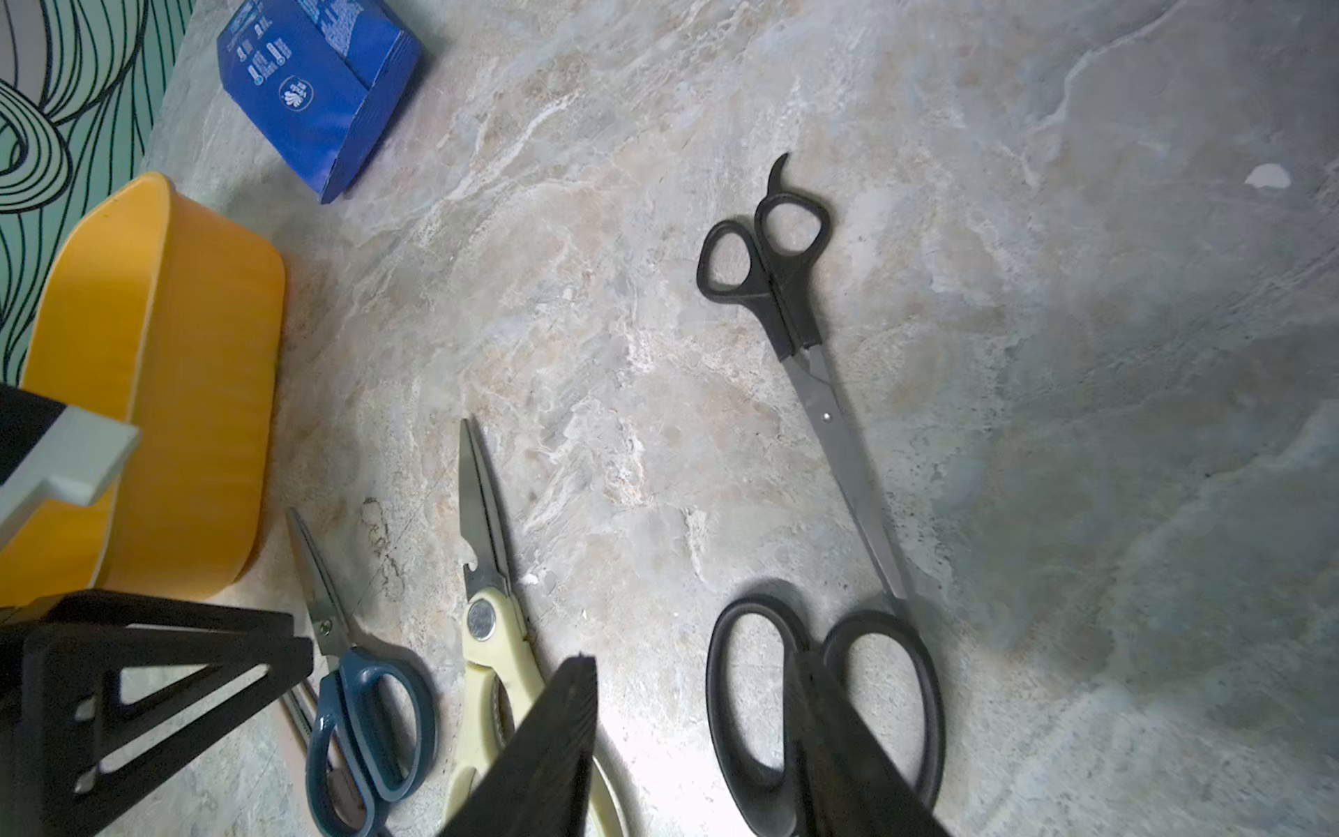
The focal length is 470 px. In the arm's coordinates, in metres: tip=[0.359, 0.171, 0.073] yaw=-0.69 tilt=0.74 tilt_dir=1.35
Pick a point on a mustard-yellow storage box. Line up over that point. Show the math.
Mustard-yellow storage box: at (188, 378)
Where the gripper would land: (757, 616)
Error right in the image ≈ -0.304 m
Error up in the image ≈ 0.092 m
Image right, in the arm's axes = (cos(yaw), sin(yaw)) = (cos(-0.69), sin(-0.69)) = (0.771, -0.637)
Image up, in the arm's axes = (-sin(yaw), cos(yaw)) = (0.637, 0.771)
Move = error right · image right + error up · image up = -0.304 · (0.771, -0.637) + 0.092 · (0.637, 0.771) = (-0.176, 0.265) m
Goal = tip + move = (0.359, 0.171) + (-0.176, 0.265) = (0.183, 0.436) m
Distance to move = √((-0.176)² + 0.265²) = 0.318 m
Lined up already (within 0.02 m)? 0.318 ≥ 0.02, so no
